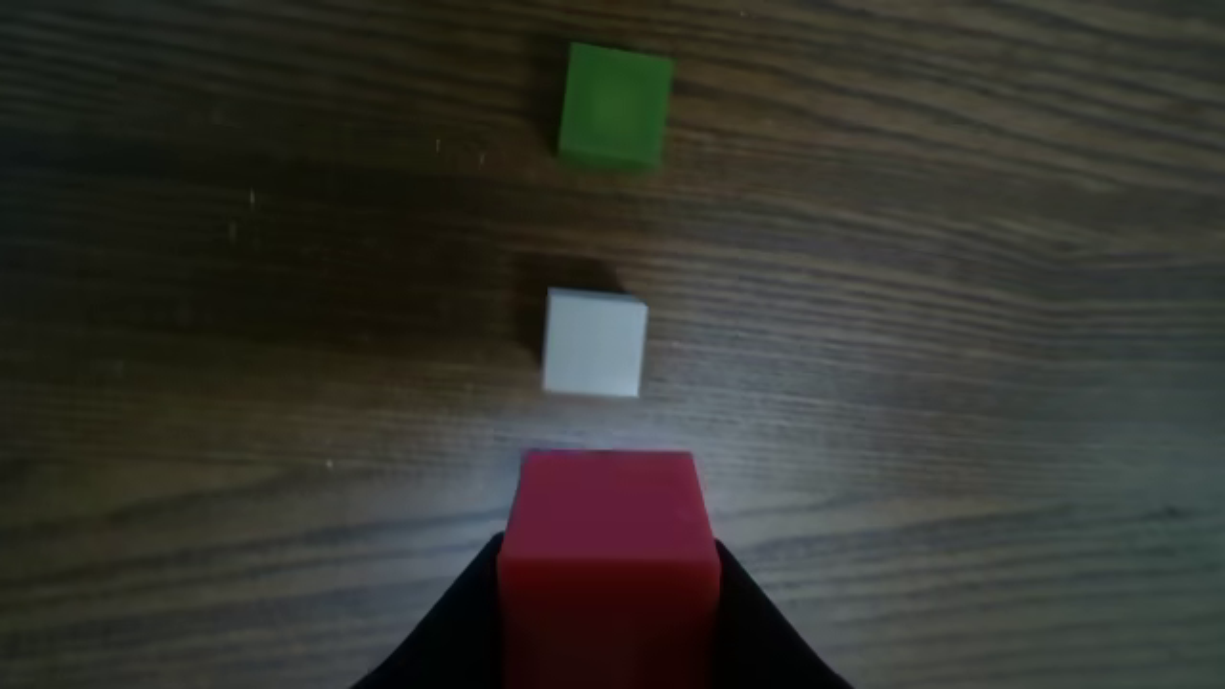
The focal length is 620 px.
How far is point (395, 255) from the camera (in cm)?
18.3
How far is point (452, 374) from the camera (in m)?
0.19
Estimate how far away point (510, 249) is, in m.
0.19
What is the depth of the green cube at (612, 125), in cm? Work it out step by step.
Real size ≈ 2.8 cm
Edge pixels: (608, 166), (622, 52)
Size in pixels = √((622 − 608)² + (166 − 52)²) = 115 px
Depth = focal length × real size ÷ size in pixels = 620 × 2.8 ÷ 115 = 15.1 cm
